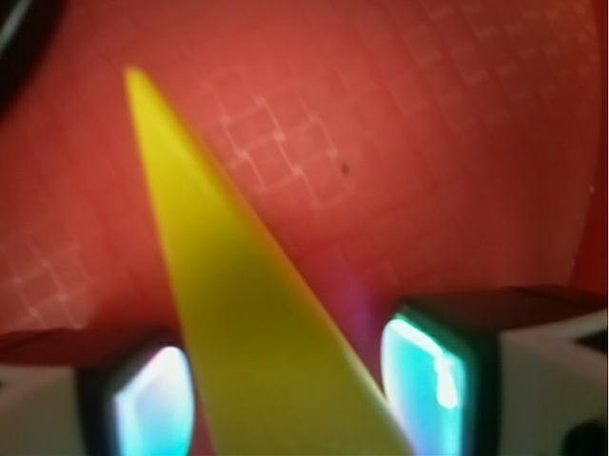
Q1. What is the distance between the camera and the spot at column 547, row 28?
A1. 0.079 m.

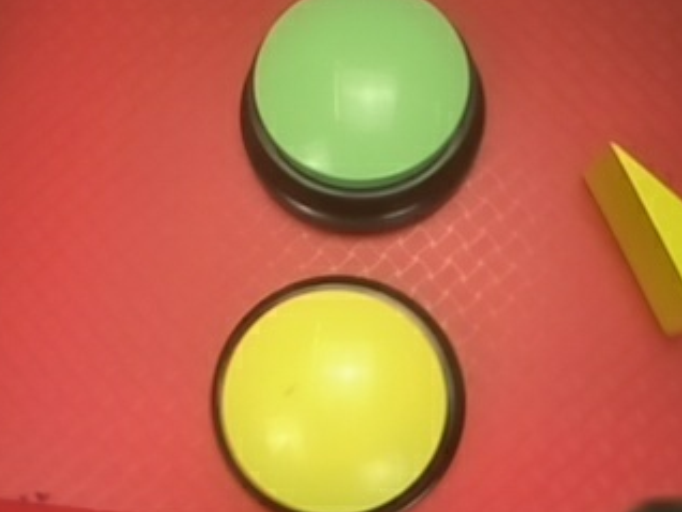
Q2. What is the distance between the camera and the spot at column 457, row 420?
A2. 0.242 m.

